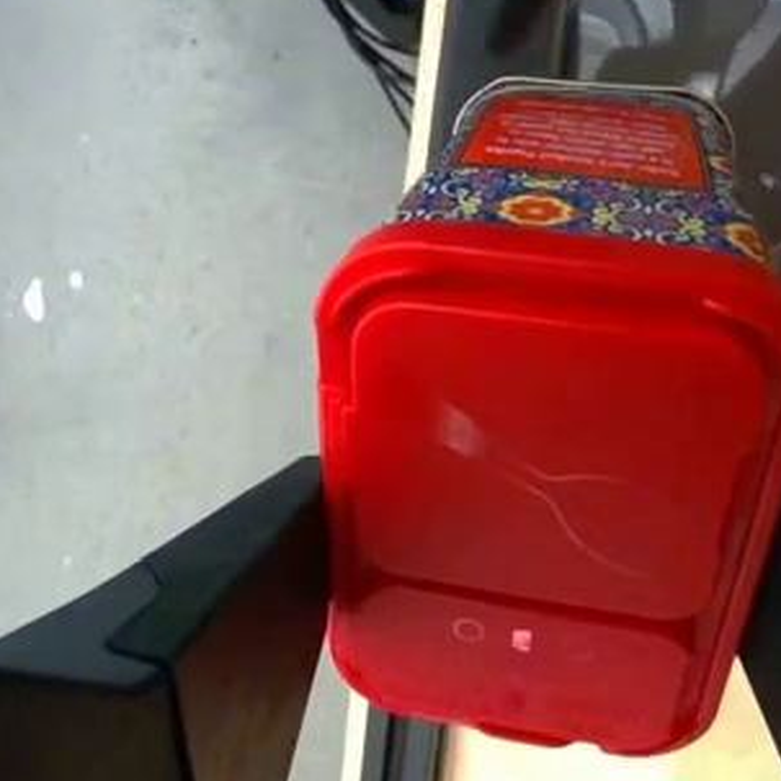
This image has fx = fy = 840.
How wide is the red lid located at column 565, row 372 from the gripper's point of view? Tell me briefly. Approximately 5 cm.
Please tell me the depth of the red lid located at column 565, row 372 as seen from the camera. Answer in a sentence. I'd say 8 cm.
